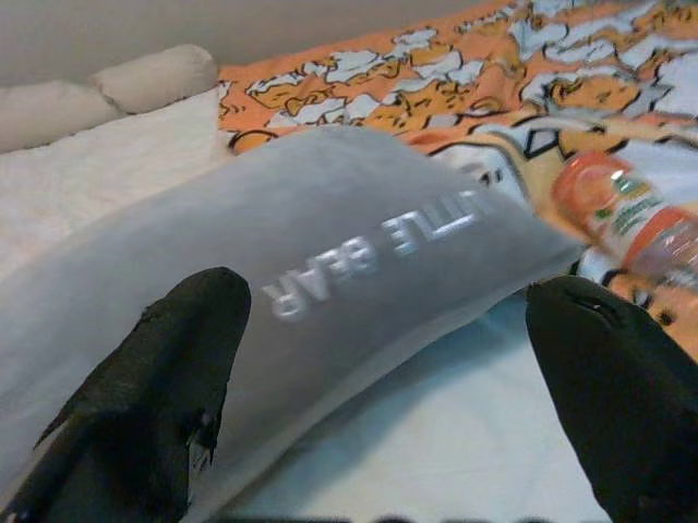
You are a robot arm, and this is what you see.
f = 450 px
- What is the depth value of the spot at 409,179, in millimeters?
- 286 millimeters.
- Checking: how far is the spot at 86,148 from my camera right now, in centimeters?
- That's 89.5 centimeters.
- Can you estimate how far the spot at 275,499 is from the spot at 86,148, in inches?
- It's about 34.4 inches.
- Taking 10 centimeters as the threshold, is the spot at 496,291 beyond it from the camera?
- yep
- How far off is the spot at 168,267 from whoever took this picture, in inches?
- About 9.0 inches from the camera.
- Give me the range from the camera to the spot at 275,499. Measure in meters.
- Its depth is about 0.273 meters.
